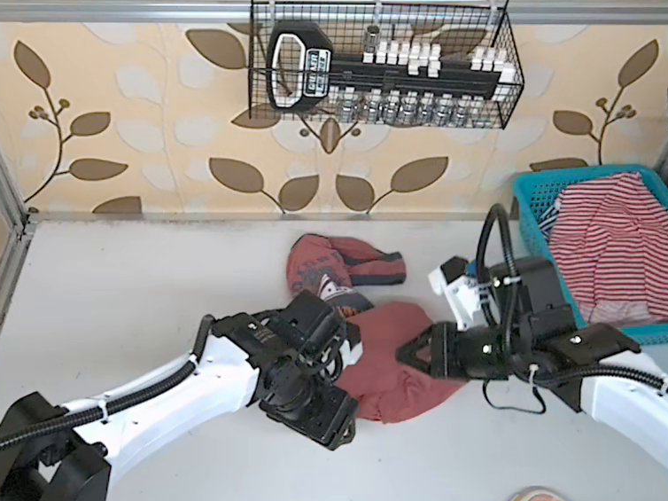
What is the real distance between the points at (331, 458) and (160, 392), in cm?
45.7
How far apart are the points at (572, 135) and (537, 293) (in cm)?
58.3
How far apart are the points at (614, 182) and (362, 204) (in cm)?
44.5
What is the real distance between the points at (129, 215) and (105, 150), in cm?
14.8
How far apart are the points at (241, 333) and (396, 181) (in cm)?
67.1
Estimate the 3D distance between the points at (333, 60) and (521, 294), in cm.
38.6
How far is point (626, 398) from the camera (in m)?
0.56
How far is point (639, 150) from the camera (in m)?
1.14
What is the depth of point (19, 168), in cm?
118.2
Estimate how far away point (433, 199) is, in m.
1.23
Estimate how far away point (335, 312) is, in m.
0.71
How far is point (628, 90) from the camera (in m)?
1.05
